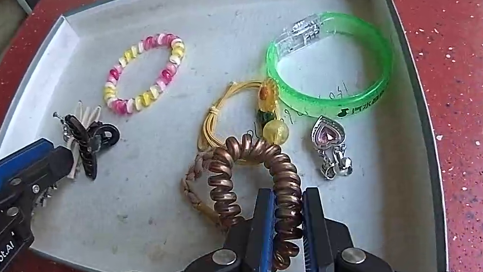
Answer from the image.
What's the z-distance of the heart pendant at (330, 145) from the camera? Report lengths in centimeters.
15.1 centimeters
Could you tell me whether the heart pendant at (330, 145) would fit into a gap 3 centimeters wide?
yep
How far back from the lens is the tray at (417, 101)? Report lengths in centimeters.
13.2 centimeters
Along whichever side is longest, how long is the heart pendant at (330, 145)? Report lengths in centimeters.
3.1 centimeters
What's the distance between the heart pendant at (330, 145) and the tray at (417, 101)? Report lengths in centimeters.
4.8 centimeters
